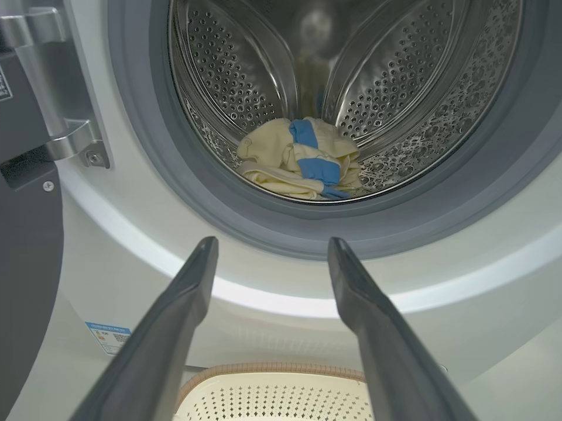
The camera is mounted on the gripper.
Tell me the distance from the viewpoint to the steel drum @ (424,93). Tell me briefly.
Looks like 53.0 cm.
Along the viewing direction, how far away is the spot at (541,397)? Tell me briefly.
Its depth is about 50.7 cm.
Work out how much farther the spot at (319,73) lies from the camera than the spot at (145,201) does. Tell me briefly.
The gap is 27.4 cm.
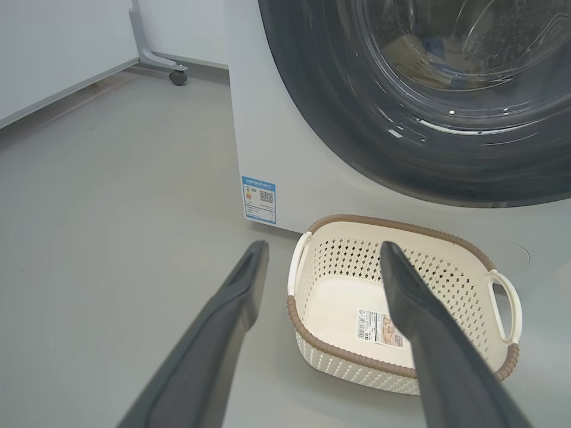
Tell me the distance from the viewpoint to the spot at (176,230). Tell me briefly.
Looks like 65.3 cm.
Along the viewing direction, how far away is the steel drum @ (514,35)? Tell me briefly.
Its depth is about 28.6 cm.
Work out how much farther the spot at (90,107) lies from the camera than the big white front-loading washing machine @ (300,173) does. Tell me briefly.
The gap is 56.4 cm.
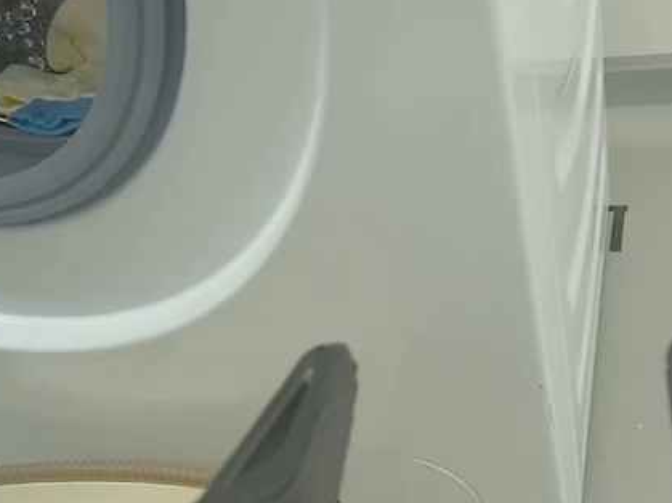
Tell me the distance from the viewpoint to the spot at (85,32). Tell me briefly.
Looks like 63.9 cm.
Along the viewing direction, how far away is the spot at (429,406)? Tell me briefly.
Its depth is about 44.3 cm.
